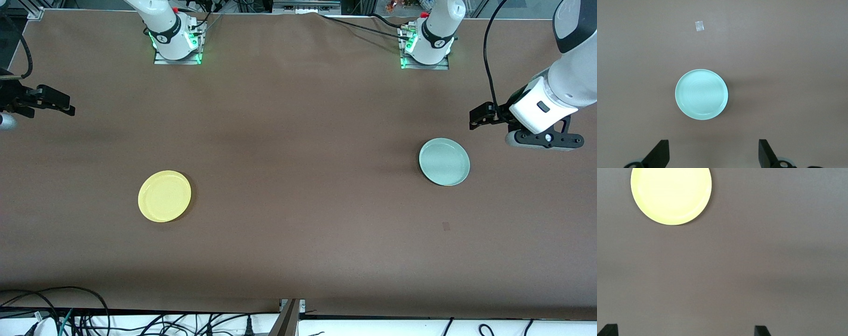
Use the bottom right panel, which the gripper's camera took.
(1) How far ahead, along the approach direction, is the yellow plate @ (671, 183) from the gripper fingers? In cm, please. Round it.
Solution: about 40 cm
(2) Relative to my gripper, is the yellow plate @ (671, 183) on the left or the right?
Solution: left
